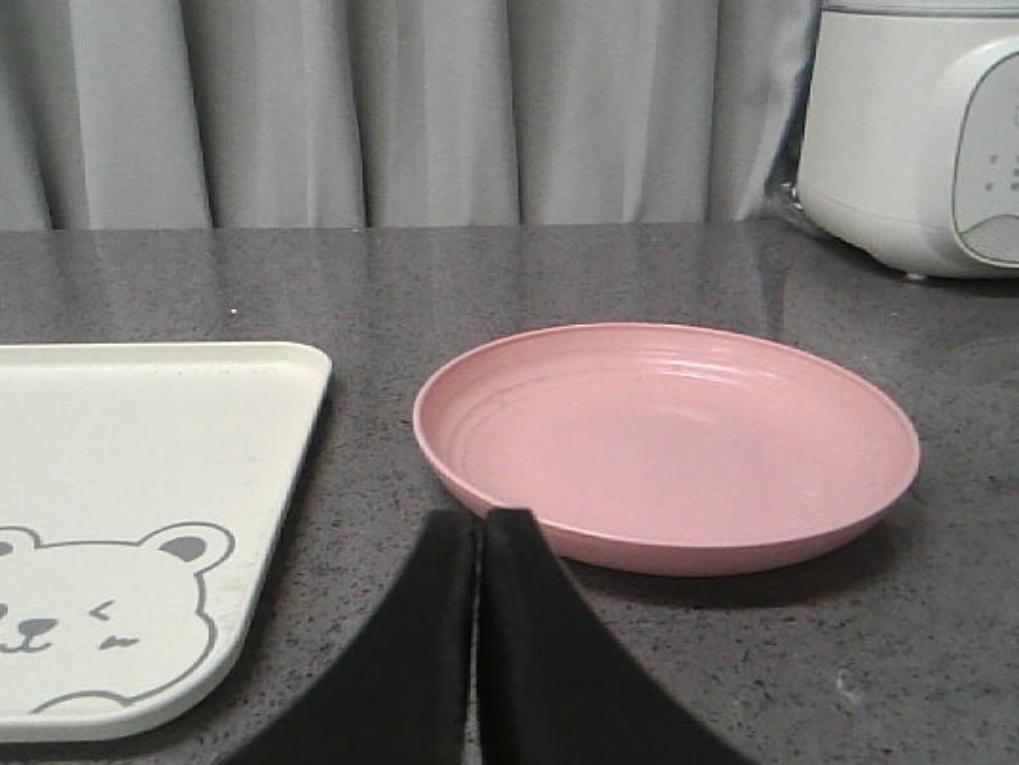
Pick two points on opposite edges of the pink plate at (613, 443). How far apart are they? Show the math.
Actual size ≈ 18.5 cm
Edge pixels: (415, 424), (913, 474)
Size in the image = √((913 - 415)² + (474 - 424)²) = 501 px
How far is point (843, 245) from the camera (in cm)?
70.1
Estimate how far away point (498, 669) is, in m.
0.088
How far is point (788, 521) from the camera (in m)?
0.344
